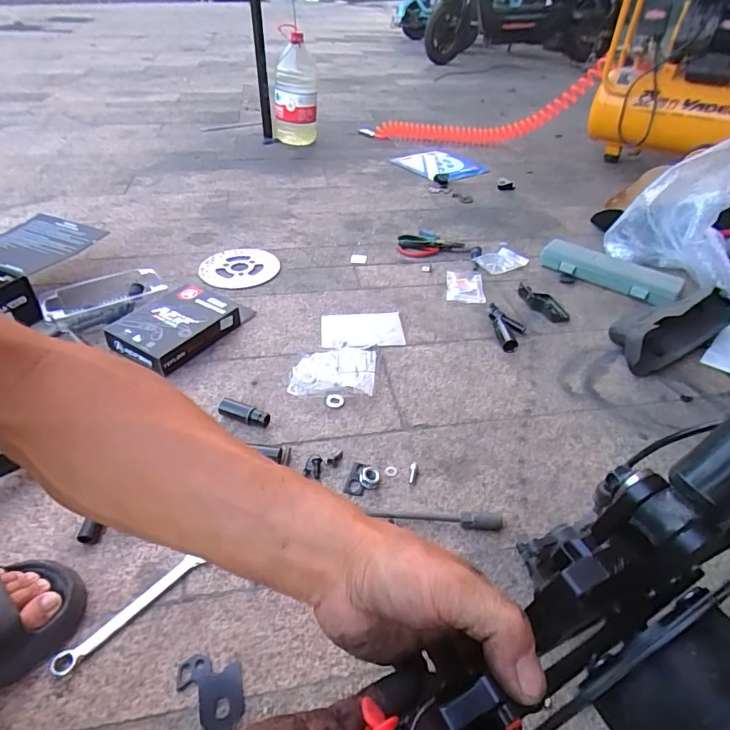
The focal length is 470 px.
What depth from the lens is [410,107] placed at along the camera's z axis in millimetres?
2193

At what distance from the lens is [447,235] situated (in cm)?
117.0

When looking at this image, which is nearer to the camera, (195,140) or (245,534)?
(245,534)

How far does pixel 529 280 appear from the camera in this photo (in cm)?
101.5

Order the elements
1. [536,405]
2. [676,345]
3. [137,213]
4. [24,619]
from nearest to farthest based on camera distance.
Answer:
[24,619] → [536,405] → [676,345] → [137,213]

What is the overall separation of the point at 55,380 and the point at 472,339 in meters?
0.712

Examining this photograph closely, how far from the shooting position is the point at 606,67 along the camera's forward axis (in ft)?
4.993

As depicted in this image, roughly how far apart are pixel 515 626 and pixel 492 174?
60.67 inches

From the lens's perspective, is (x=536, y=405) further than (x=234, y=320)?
No

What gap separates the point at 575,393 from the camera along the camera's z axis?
0.764 metres

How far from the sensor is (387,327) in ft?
2.842

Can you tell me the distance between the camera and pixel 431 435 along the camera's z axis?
68.3cm

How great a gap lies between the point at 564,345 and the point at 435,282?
29.6 cm

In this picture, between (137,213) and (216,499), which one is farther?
(137,213)

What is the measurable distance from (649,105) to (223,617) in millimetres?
1825

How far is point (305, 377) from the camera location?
75.0 centimetres

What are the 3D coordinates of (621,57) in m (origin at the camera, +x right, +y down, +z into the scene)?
(0.826, -0.988, 1.502)

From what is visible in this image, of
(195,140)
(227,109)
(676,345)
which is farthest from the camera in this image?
(227,109)

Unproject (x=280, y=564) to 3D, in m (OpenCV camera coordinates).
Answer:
(-0.043, 0.102, 0.240)

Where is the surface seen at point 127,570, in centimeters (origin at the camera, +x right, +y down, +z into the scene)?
(-26.4, 22.9, 52.0)

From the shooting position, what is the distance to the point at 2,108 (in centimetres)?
177.3

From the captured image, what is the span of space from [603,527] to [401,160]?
1614 mm

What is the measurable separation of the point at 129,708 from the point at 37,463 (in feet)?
1.029
